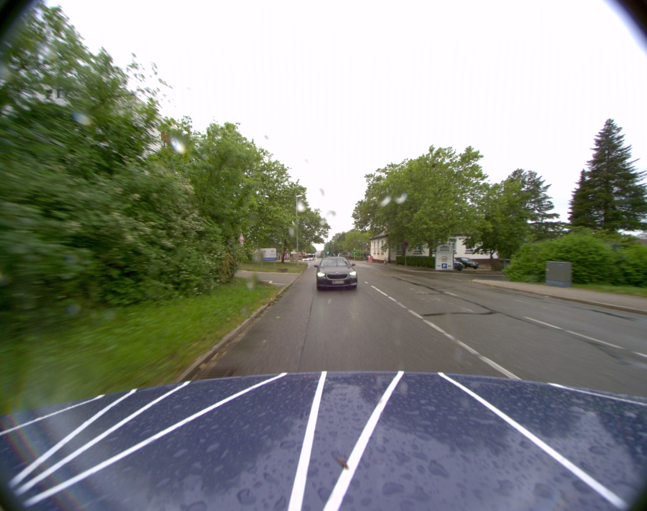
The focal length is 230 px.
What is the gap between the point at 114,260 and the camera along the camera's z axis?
15.7ft

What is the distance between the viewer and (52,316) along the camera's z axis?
12.6 ft

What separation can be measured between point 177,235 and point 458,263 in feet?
78.3

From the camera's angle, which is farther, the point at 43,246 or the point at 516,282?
the point at 516,282

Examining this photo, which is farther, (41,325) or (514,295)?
(514,295)

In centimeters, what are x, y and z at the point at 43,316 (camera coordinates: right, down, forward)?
(-476, 98, 384)

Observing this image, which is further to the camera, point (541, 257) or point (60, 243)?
point (541, 257)

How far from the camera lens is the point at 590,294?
850 cm

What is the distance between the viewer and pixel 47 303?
12.3 ft

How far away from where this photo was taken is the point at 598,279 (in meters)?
10.6

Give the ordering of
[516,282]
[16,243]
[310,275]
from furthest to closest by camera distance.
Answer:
[310,275]
[516,282]
[16,243]

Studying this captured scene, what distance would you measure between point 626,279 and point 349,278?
12.6m

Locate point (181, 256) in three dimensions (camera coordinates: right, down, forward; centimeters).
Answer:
(-435, -4, 693)

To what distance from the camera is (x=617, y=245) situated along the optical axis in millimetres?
19685

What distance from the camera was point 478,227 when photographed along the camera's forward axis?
1794 cm

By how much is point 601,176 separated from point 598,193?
2413 millimetres

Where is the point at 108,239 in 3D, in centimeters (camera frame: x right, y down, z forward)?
(-437, -37, 460)

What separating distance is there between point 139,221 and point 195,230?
5.18 ft

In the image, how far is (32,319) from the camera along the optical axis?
374 centimetres

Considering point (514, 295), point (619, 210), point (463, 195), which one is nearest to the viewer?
point (514, 295)

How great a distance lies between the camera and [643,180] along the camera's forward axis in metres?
25.5

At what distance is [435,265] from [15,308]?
24359mm

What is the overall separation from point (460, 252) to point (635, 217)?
18.4m
